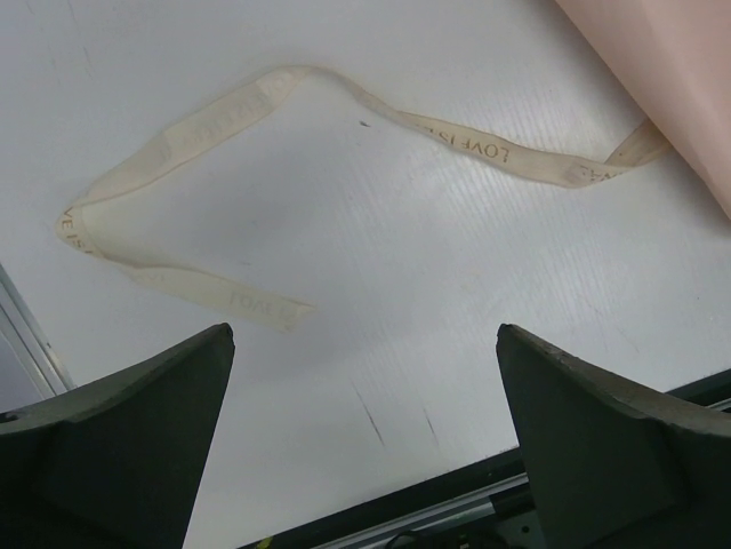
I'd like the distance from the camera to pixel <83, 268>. Roughly 335 millimeters from the viewpoint.
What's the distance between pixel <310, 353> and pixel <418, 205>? Somewhere around 137 millimeters.
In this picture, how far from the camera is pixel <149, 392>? Around 93 millimeters.
